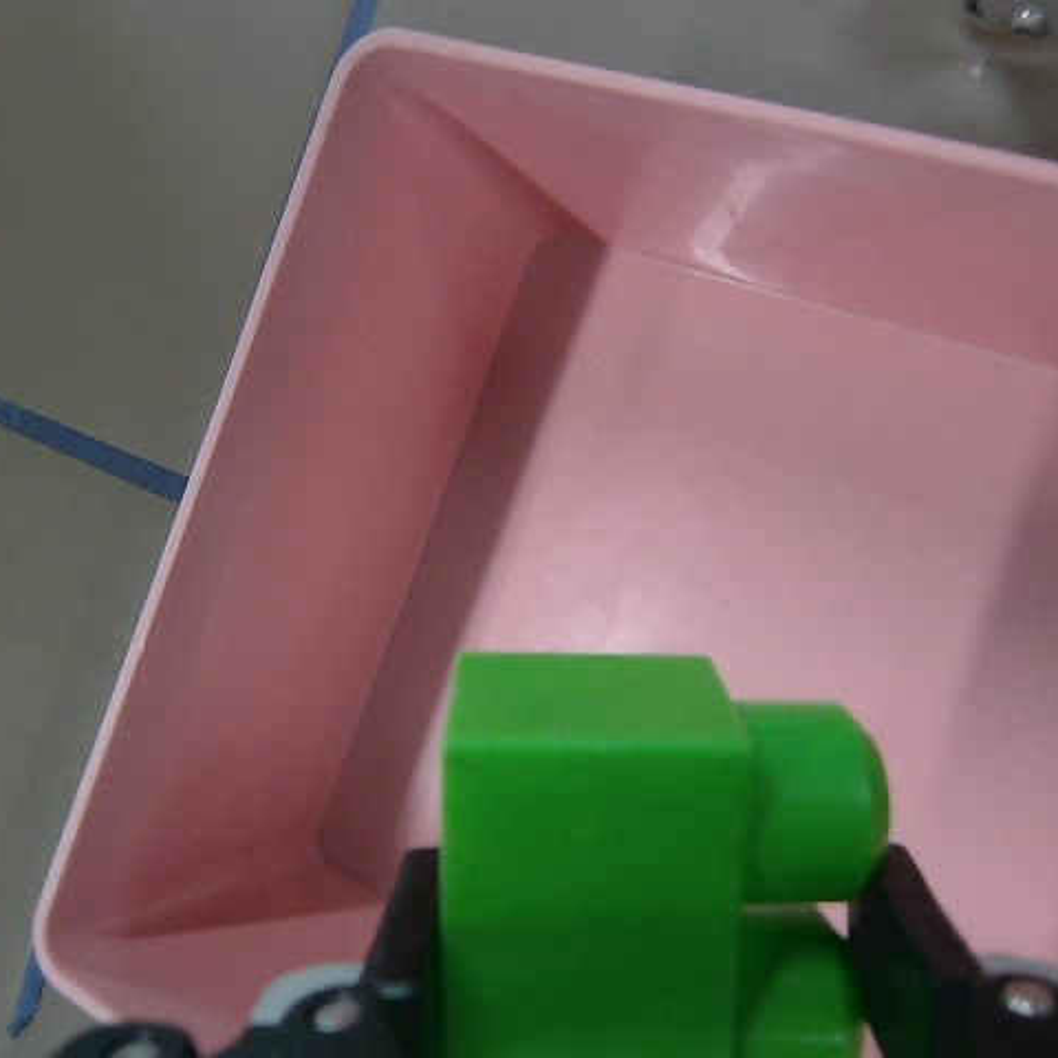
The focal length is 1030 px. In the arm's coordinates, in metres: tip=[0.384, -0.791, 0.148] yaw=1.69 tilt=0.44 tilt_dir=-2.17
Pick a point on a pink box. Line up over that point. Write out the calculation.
Pink box: at (882, 419)
Where the gripper would land: (650, 898)
Error right in the picture ~ 0.034 m
Error up in the picture ~ 0.108 m
Picture right, in the arm's axes = (cos(yaw), sin(yaw)) = (cos(1.69), sin(1.69)) = (-0.119, 0.993)
Picture up, in the arm's axes = (-sin(yaw), cos(yaw)) = (-0.993, -0.119)
Move = error right * picture right + error up * picture up = 0.034 * (-0.119, 0.993) + 0.108 * (-0.993, -0.119) = (-0.111, 0.021) m
Target = tip + move = (0.384, -0.791) + (-0.111, 0.021) = (0.273, -0.770) m
Length of the move = sqrt((-0.111)**2 + 0.021**2) = 0.113 m
Lined up before moving (within 0.02 m)? 0.113 >= 0.02, so no
